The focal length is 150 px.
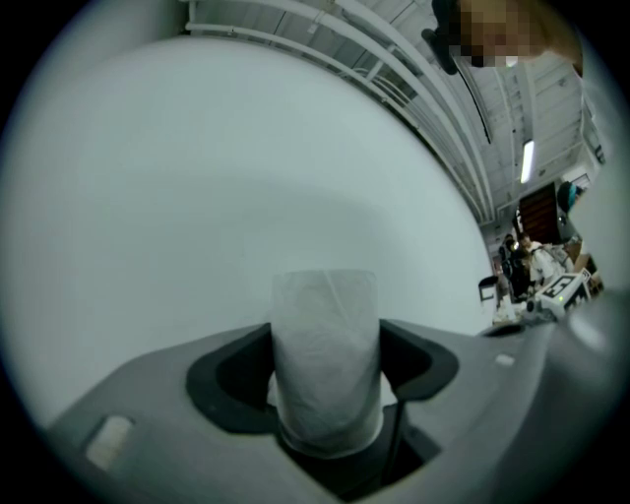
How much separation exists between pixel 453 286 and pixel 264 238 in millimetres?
656

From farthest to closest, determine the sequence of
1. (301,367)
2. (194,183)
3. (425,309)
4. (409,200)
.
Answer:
(409,200) → (425,309) → (194,183) → (301,367)

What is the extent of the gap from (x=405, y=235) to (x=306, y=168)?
0.286 meters

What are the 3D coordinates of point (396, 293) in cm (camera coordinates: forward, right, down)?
(26.4, 15.0, 8.5)

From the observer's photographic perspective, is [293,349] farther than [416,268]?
No

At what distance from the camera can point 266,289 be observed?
0.145 meters

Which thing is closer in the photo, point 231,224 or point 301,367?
point 301,367

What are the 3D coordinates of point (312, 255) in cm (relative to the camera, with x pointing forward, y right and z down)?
(18.9, -0.8, 0.7)

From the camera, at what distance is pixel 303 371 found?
81mm

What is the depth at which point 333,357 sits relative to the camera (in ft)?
0.263

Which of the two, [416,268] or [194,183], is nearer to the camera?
[194,183]

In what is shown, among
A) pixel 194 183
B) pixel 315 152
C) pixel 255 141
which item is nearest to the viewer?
pixel 194 183

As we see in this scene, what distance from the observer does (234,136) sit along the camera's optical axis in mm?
176

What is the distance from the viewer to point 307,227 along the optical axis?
0.198 m

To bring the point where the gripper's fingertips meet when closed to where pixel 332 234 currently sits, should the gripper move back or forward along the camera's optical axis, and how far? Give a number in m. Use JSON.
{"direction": "forward", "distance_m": 0.108}

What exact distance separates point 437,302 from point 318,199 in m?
0.433

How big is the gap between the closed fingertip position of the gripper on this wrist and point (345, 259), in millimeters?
119

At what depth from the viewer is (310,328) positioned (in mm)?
84

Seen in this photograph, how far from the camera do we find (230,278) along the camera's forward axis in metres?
0.130

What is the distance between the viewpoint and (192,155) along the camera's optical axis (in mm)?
136

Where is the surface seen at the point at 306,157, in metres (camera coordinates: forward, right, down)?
(0.243, -0.023, -0.167)

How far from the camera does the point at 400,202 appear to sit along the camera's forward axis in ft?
1.286

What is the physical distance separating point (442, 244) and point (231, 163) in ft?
2.223

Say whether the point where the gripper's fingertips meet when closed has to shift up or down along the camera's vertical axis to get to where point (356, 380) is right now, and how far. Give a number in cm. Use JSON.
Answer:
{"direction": "down", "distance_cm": 3.4}

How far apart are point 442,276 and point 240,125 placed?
653mm

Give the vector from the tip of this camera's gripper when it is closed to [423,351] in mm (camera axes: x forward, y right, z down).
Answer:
(-54, 44, -3)

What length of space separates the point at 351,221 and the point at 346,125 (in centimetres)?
39.3
